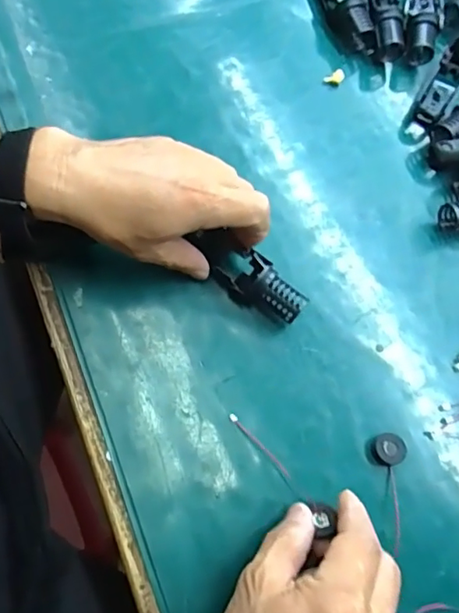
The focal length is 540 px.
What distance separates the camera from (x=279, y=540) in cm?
32.6

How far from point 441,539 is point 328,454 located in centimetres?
8.7

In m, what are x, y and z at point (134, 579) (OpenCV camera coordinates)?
(-0.061, 0.170, 0.341)

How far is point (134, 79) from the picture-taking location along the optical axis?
0.441 metres

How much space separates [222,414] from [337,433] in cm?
8.2

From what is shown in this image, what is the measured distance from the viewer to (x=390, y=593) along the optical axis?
0.309 metres

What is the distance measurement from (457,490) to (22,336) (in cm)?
43.6

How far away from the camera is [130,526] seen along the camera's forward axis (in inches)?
13.73

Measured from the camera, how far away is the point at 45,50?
1.459ft

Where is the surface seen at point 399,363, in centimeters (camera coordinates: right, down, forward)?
(12.2, 4.0, 40.9)

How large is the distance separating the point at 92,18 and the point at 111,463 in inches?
15.08

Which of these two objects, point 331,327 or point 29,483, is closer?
point 331,327

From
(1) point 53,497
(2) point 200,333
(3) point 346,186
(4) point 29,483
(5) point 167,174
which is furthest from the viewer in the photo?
(1) point 53,497

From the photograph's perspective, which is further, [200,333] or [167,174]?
[200,333]

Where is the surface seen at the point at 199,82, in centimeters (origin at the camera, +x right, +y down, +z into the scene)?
(-2.7, -19.3, 45.0)

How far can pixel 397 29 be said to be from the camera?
0.485 meters

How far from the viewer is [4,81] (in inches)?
17.00

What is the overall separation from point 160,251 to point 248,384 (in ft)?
0.379

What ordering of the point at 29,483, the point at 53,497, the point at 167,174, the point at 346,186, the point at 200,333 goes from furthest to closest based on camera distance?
the point at 53,497 → the point at 29,483 → the point at 346,186 → the point at 200,333 → the point at 167,174

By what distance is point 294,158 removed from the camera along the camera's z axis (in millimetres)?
451

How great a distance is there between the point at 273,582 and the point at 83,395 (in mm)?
166

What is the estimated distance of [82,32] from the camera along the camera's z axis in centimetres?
45.6

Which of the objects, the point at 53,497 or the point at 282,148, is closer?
the point at 282,148
